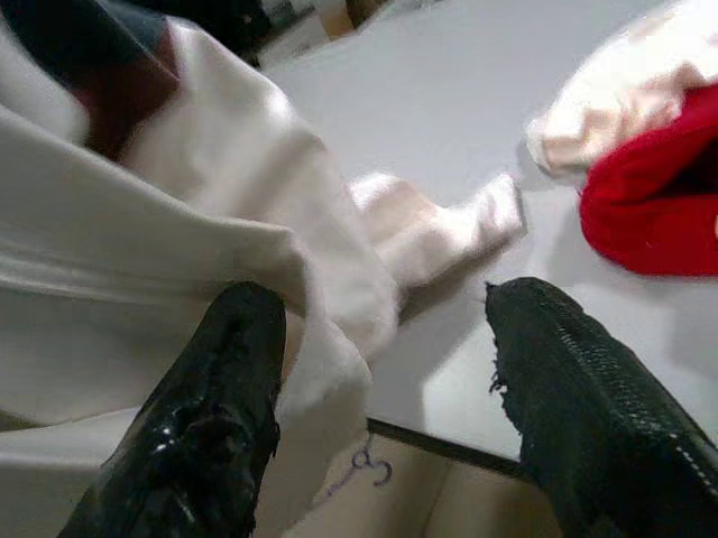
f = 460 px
### What's the straight distance from point 693,316 over to point 98,163? I need it in m.
Approx. 0.203 m

### Give me the range from the camera to point 184,144. I need it in m.
Approx. 0.111 m

### distance from camera to point 98,163? I need it in m.
Approx. 0.074 m

### Tell me the distance between point 123,234 and point 184,144. I need it in m.
Approx. 0.037 m

